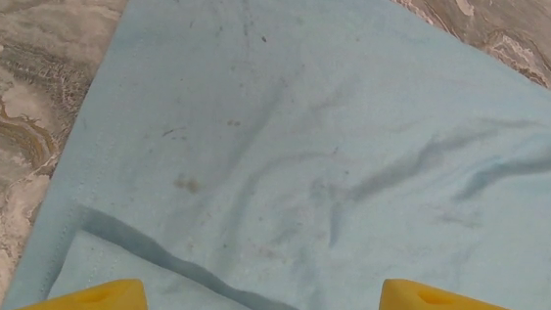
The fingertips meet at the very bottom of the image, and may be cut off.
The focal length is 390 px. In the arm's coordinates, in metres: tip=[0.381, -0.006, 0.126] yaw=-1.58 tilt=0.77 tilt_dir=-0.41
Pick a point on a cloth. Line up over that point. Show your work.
Cloth: at (286, 146)
Spot straight below the gripper: (186, 277)
Offset right in the image: about 0.054 m
Offset up in the image: about 0.073 m
Image right, in the arm's axes = (cos(yaw), sin(yaw)) = (cos(-1.58), sin(-1.58)) = (-0.009, -1.000)
Image up, in the arm's axes = (-sin(yaw), cos(yaw)) = (1.000, -0.009)
Move = offset right * image right + offset up * image up = 0.054 * (-0.009, -1.000) + 0.073 * (1.000, -0.009) = (0.073, -0.055) m
Goal = tip + move = (0.381, -0.006) + (0.073, -0.055) = (0.454, -0.061) m
Length of the move = sqrt(0.073^2 + (-0.055)^2) = 0.091 m
Already lined up (within 0.02 m)? 0.091 >= 0.02, so no
